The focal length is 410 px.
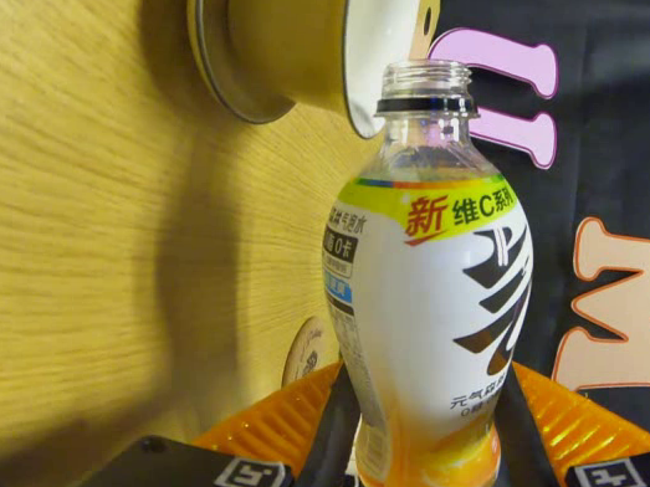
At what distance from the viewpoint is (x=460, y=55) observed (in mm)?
654

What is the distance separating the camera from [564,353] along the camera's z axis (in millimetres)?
596

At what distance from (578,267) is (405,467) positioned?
0.64m

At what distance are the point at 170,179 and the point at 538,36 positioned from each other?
2.608 feet

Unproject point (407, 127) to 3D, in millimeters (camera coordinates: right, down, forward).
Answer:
(21, -34, 99)

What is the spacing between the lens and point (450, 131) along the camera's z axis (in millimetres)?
97

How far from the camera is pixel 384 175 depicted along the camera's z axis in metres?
0.09

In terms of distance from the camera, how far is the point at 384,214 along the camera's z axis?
88mm

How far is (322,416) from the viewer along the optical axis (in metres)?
0.11

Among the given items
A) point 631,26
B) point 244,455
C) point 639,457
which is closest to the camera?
point 639,457

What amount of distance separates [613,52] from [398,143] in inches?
31.35

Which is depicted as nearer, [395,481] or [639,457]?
[639,457]

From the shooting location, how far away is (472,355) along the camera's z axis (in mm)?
93

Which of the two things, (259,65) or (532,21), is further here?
(532,21)

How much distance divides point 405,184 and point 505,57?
73.4cm

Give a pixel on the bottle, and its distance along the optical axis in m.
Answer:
(430, 295), 0.086 m

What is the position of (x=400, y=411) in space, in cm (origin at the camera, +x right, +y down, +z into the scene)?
(1.9, 5.7, 10.8)

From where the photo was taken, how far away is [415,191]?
0.09 metres

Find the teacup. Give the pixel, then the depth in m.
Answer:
(307,15), 0.082 m
